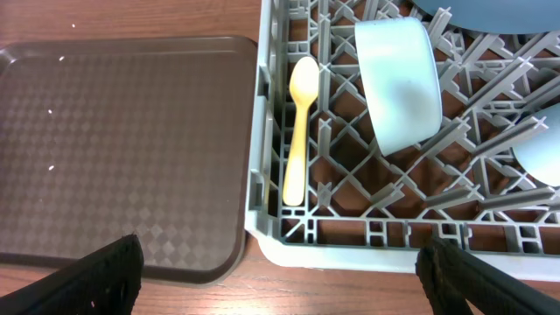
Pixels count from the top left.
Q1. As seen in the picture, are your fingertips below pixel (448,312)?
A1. no

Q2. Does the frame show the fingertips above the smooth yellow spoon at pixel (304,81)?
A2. no

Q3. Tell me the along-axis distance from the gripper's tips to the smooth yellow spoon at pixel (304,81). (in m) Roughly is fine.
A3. 0.23 m

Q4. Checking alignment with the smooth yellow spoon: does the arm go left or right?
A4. right

